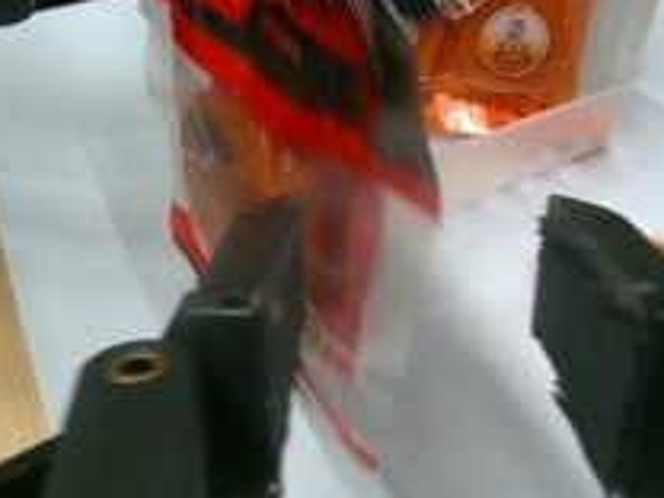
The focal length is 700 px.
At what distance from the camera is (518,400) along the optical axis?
0.913 feet

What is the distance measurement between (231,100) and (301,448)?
15.1 cm

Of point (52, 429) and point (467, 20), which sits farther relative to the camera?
point (467, 20)

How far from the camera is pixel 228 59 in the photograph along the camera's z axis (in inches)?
6.33

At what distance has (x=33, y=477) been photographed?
0.222 feet

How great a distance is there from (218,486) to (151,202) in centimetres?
30.1

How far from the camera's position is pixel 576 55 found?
1.218 ft

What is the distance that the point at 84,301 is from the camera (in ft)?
1.052

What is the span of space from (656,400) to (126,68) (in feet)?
1.447

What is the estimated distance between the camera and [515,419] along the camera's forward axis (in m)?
0.272

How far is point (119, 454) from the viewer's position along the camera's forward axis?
0.060 m

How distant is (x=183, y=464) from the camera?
0.059 meters

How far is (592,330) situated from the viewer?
0.085m

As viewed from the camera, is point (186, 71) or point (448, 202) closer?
point (186, 71)

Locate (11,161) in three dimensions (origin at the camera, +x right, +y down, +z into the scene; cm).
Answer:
(-18.0, -5.0, 39.4)

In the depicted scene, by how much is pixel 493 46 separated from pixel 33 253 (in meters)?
0.258

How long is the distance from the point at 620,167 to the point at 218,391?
0.351 meters

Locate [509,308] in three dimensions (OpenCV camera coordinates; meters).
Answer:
(0.080, 0.026, 0.311)

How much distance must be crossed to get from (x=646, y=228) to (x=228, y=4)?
266 millimetres

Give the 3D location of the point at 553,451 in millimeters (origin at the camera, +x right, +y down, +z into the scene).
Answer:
(84, 77, 263)

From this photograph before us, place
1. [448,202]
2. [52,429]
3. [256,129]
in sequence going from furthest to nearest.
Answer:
[448,202] → [52,429] → [256,129]

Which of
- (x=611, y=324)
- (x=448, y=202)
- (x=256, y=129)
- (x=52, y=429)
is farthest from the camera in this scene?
(x=448, y=202)

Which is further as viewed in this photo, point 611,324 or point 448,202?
point 448,202
